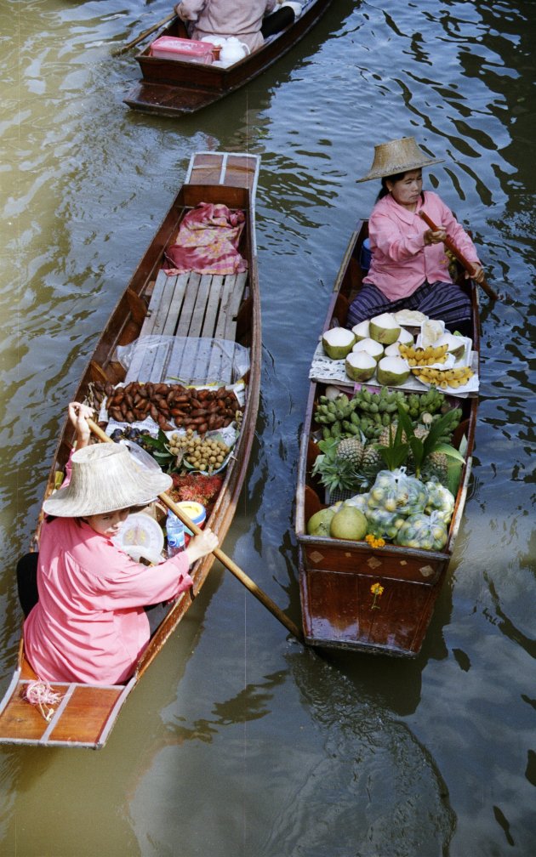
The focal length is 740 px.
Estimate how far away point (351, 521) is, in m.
3.877
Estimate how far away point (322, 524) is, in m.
4.129
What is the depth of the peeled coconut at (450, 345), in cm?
517.0
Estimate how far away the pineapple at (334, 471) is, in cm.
444.1
